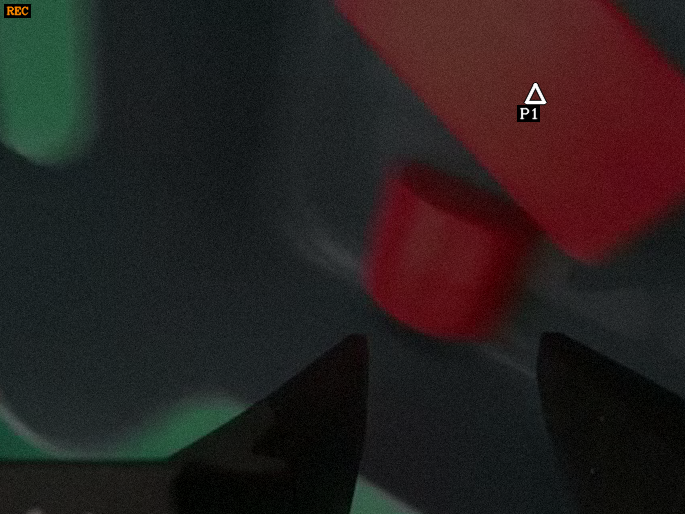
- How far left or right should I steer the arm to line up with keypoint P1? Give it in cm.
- 1.0 centimeters to the right
